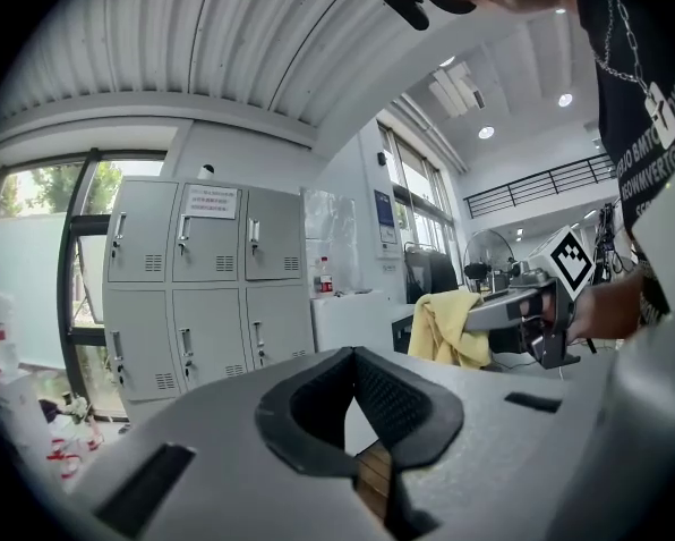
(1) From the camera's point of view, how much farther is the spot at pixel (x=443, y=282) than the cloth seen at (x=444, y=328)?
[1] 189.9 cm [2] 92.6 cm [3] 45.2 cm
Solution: [1] 189.9 cm
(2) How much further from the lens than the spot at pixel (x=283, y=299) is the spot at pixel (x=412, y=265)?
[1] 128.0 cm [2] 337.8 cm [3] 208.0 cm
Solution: [1] 128.0 cm
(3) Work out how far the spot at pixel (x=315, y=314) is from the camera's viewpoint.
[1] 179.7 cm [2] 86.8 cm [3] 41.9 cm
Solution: [2] 86.8 cm
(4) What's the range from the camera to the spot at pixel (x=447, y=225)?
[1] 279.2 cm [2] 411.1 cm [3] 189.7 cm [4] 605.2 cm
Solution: [2] 411.1 cm
